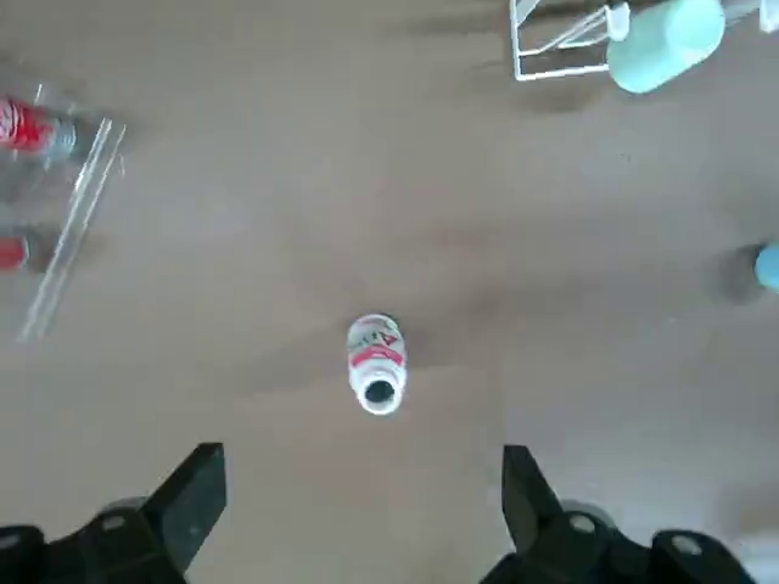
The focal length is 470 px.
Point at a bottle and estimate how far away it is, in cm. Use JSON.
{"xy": [376, 366], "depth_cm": 44.1}
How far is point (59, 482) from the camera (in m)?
0.62
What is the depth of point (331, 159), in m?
0.57
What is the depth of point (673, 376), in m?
0.65
